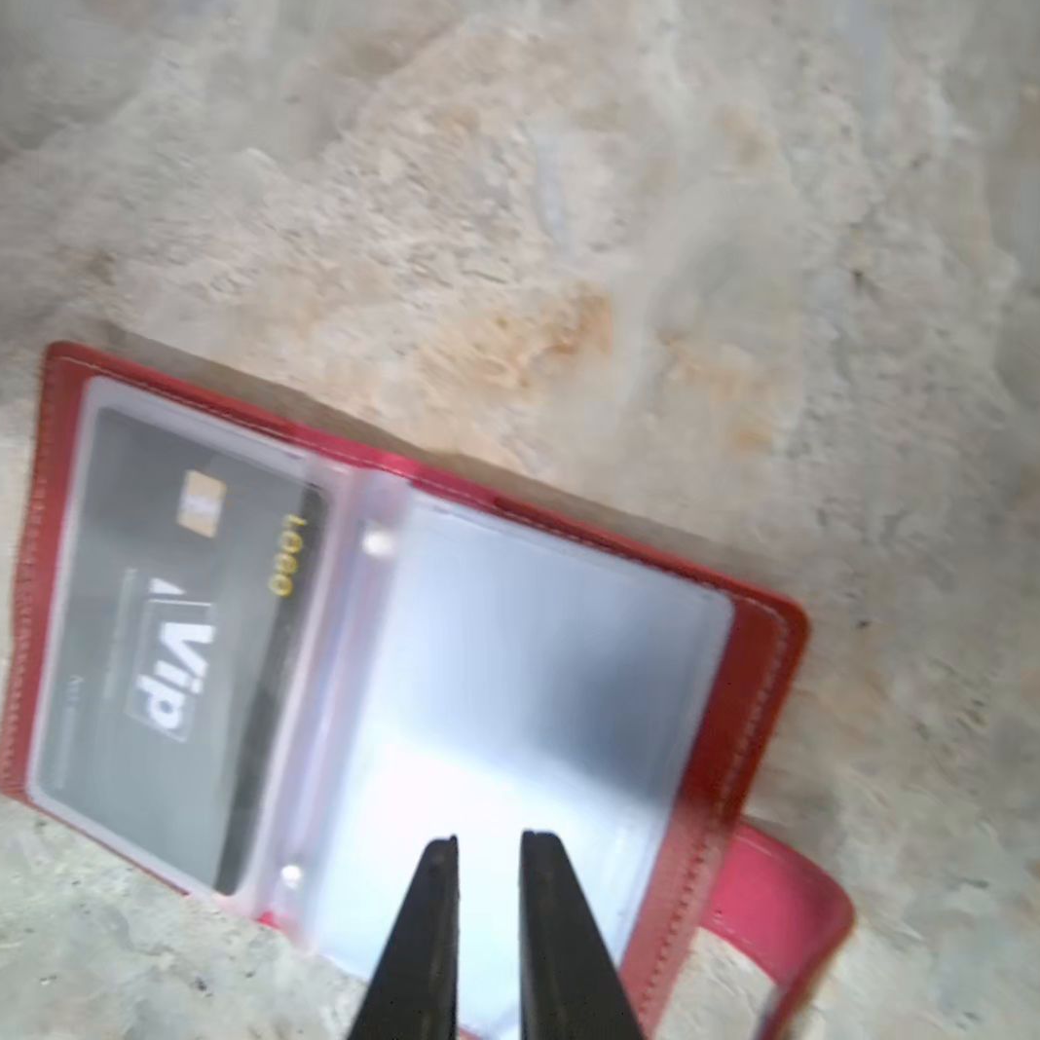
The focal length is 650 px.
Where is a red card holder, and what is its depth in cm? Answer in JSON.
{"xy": [732, 883], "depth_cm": 12.3}
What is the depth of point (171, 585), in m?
0.144
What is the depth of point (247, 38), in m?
0.128
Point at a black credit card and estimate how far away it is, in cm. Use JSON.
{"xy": [194, 526], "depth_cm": 14.1}
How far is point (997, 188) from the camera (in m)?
0.101
